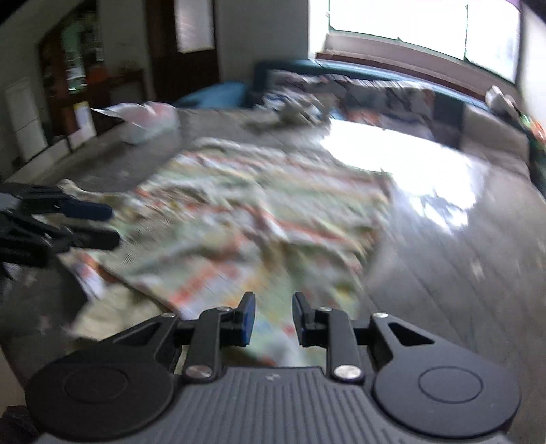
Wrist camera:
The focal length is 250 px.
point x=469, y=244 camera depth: 245 mm
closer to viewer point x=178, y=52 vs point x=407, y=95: point x=407, y=95
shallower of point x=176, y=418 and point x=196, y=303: point x=176, y=418
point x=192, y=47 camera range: 1998 mm
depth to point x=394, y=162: 392 mm
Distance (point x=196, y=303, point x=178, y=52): 2855 mm
